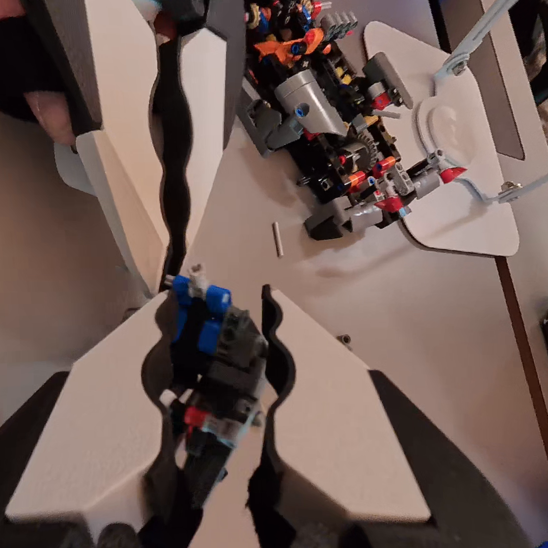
### I want to know how far point (516, 420) is from the camera. Use centimeters.
34.0 cm.

### For this image, determine the depth of point (146, 16). Use centimeters.
15.3 cm.

### Given point (446, 461) and point (123, 95), return the one closer to the camera.
Point (446, 461).

### Camera distance of the sub-assembly at (215, 366)? Use centimeters.
13.5 cm.

### How far from the camera would you say point (252, 217) is? Use centimeters.
25.7 cm.

### Is point (496, 410) out past 20 cm from the camera? Yes or no?
Yes.

### Estimate depth: point (129, 462). Use centimeters.
6.2 cm.

